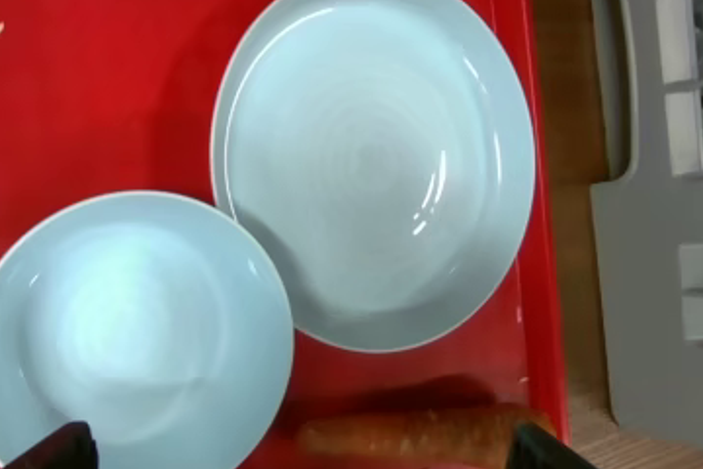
Is the claw currently positioned right of the carrot? Write 1 for yes and 0 for no.
0
Which way, left or right, should the bowl at [131, 337] be dragged across the image to reach the carrot?
Right.
The bowl at [131, 337] is the goal: which vertical direction on screen gets the carrot there?
Up.
Quick check: if the gripper pushes 9 cm straight ahead, do the fingertips stop short of the bowl at [131, 337]? Write 1 for yes and 0 for no.
1
Quick check: if the gripper pushes 9 cm straight ahead, do the fingertips go beyond the carrot? Write 1 for yes and 0 for no.
0
